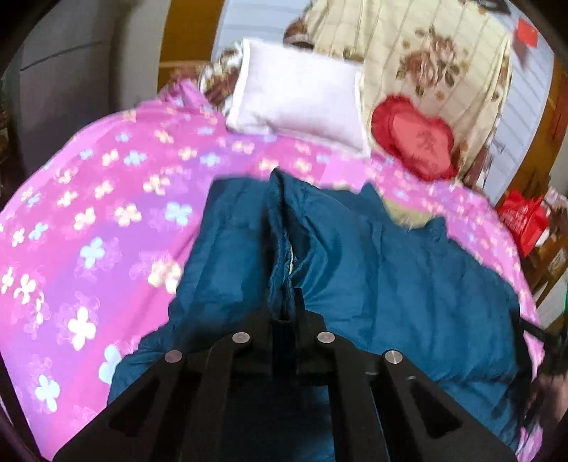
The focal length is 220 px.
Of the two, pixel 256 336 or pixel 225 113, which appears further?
pixel 225 113

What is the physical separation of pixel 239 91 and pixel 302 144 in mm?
235

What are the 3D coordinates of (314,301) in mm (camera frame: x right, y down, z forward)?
(20, 42, 141)

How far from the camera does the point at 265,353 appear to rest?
71 millimetres

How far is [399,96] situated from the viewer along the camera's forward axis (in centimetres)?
65.2

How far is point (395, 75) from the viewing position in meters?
0.590

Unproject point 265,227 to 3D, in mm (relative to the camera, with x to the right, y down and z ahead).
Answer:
(-17, -10, 189)

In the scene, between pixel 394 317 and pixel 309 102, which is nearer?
pixel 394 317

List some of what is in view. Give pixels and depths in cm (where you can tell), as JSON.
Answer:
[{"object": "big teal jacket", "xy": [391, 284], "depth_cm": 16.7}, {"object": "pink flowered bedsheet", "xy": [87, 213]}]

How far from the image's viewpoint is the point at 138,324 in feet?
0.490

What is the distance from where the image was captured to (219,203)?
200mm

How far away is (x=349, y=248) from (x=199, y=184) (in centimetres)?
23.9

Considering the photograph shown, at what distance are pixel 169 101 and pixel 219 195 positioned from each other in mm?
582

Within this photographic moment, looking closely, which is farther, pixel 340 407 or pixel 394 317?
pixel 394 317

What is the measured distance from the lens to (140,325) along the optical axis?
149 mm

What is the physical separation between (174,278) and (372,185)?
0.330m

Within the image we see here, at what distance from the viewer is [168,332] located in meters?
0.126

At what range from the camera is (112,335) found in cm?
13.3
